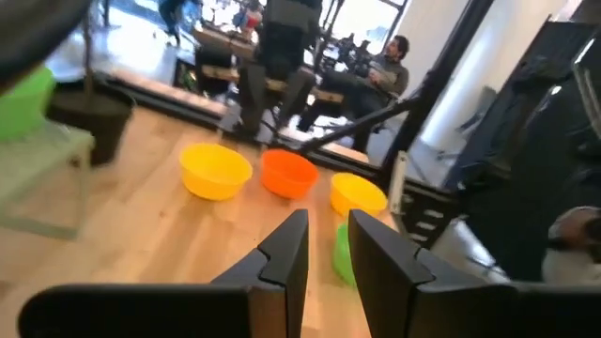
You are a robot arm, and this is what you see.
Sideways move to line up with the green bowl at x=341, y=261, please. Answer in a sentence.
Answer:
The side-to-side move that centers the gripper on the green bowl at x=341, y=261 is 4.5 cm to the right.
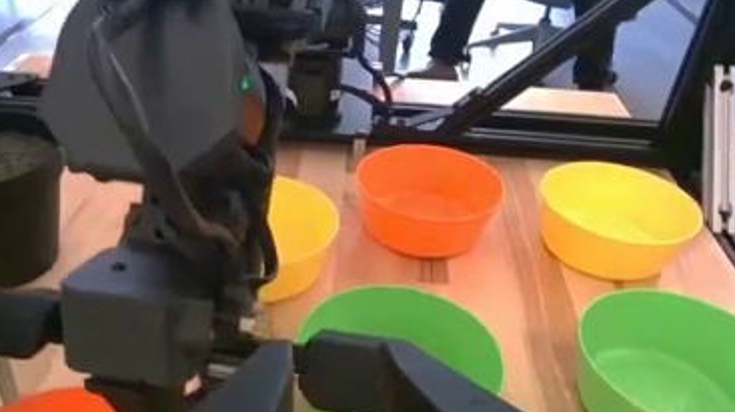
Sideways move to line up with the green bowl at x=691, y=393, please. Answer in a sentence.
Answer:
The side-to-side move that centers the gripper on the green bowl at x=691, y=393 is 24.8 cm to the right.
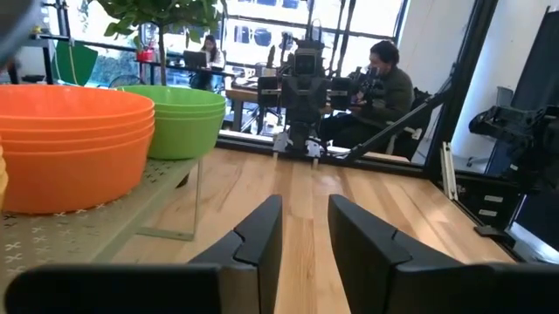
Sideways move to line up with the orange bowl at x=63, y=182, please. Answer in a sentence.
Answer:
The side-to-side move that centers the gripper on the orange bowl at x=63, y=182 is 13.8 cm to the left.
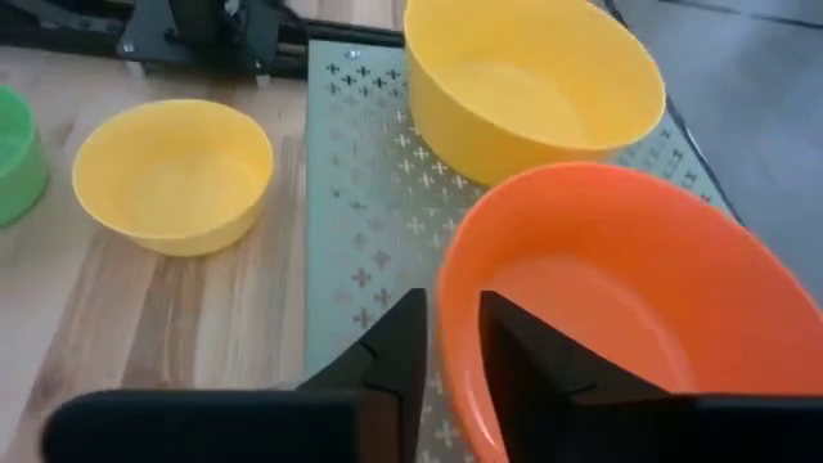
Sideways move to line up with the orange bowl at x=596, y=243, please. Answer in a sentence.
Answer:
The side-to-side move that centers the gripper on the orange bowl at x=596, y=243 is 6.0 cm to the right.
